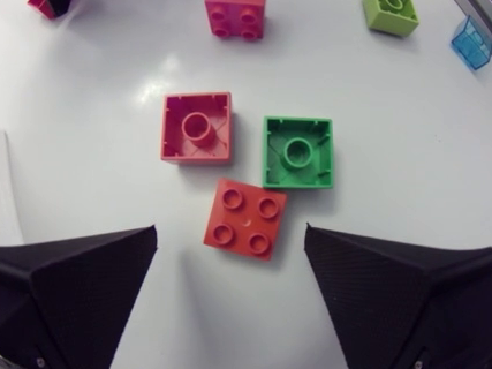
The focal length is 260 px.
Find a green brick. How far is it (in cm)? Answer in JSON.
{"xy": [299, 137], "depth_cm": 12.3}
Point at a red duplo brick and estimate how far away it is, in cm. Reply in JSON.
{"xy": [247, 211], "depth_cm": 11.6}
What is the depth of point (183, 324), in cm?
12.6
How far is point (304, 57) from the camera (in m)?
0.14
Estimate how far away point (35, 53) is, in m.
0.16
